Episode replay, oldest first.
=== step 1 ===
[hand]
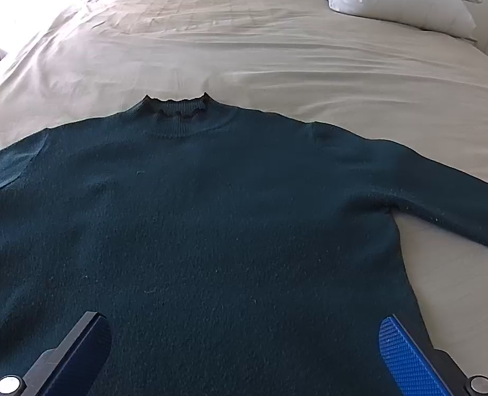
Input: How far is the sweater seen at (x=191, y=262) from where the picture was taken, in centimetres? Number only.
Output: 27.0
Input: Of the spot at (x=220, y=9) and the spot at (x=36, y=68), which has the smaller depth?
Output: spot at (x=36, y=68)
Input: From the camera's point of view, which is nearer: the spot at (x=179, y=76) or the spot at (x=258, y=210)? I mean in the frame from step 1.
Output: spot at (x=258, y=210)
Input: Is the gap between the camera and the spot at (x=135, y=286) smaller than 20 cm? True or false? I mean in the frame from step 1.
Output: False
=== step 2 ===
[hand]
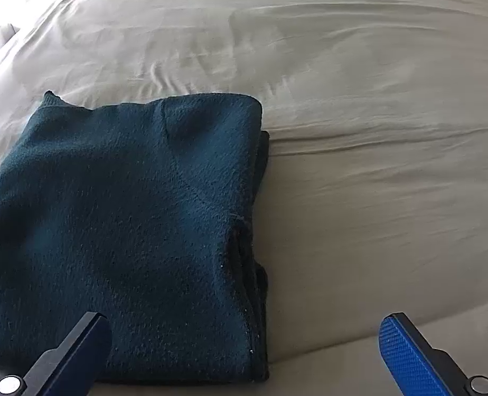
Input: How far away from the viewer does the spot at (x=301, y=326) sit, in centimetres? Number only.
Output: 19.0
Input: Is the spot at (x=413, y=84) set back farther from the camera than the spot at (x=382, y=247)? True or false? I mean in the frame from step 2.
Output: True
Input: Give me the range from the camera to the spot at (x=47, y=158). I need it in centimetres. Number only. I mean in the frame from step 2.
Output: 23.3
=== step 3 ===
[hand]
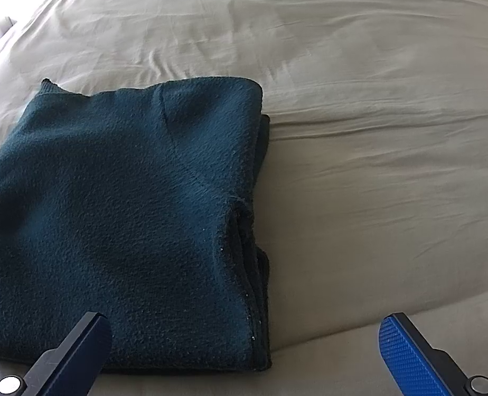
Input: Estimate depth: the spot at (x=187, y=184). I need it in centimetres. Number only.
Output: 21.0
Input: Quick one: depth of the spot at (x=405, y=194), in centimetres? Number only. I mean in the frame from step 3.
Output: 23.1
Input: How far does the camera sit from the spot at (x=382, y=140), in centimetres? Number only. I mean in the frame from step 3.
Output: 26.7
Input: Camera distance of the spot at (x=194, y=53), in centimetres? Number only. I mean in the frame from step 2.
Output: 42.0
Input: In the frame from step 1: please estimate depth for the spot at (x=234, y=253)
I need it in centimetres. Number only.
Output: 27.9
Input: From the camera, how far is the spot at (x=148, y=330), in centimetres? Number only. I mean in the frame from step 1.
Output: 22.4
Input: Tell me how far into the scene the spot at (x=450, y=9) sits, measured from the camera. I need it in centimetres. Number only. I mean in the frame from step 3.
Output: 47.5
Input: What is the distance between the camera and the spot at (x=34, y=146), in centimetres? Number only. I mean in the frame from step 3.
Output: 22.5
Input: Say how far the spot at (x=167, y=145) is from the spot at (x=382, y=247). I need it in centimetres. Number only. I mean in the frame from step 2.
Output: 18.0
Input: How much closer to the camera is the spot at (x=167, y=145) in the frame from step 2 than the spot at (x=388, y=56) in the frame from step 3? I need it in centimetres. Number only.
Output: 10.6
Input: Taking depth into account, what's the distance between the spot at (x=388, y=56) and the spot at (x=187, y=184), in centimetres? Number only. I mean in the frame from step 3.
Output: 31.3
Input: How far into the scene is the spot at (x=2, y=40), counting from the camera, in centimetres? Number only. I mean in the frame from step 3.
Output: 61.0
